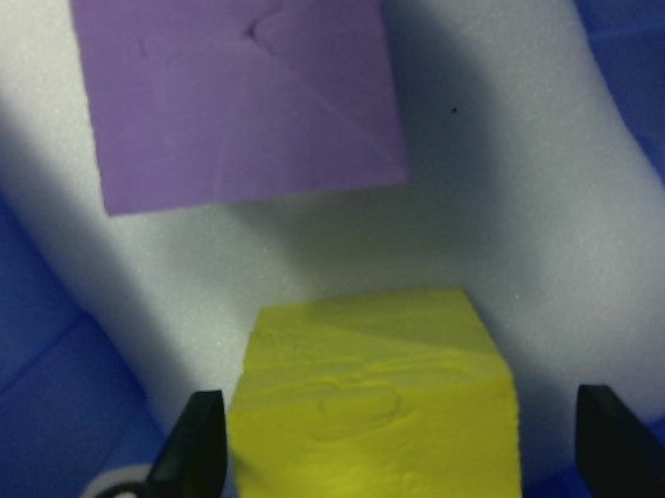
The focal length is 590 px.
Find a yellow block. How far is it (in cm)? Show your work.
Location: (370, 396)
Opposite edges: (236, 394), (514, 394)
Span in the image = 514 − 236 = 278 px
True span ≈ 5.9 cm
Distance from the camera = focal length × true span ÷ span in the image = 590 × 5.9 ÷ 278 = 12.5 cm
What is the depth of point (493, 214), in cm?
17.6
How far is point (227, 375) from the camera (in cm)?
18.1
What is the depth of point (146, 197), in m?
0.11
